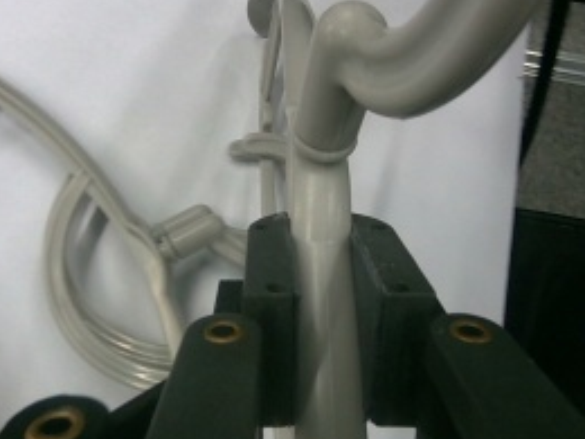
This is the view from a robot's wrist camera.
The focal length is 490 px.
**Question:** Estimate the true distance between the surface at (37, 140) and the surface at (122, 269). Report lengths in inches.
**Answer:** around 4.0 in

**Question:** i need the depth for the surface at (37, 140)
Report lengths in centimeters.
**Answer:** around 27.4 cm

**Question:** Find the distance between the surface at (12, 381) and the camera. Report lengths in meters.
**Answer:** around 0.210 m

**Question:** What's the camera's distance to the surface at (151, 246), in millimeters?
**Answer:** around 230 mm

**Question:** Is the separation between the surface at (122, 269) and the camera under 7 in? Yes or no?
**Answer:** no

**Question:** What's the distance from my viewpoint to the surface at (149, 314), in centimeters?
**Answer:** around 22.5 cm

